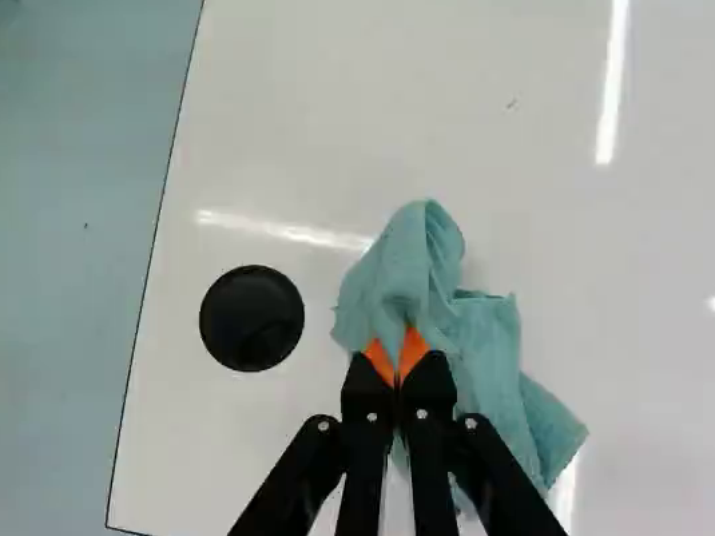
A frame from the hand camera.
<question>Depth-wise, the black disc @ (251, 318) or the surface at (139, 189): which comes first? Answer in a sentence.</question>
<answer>That's the black disc @ (251, 318).</answer>
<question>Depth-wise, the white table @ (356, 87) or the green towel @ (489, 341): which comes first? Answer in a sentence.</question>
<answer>That's the green towel.</answer>
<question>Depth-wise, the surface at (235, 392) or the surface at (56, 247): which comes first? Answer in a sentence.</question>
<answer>That's the surface at (235, 392).</answer>
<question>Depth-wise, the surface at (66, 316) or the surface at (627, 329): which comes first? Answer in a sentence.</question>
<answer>That's the surface at (627, 329).</answer>
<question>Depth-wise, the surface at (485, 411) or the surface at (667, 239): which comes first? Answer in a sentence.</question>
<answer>That's the surface at (485, 411).</answer>
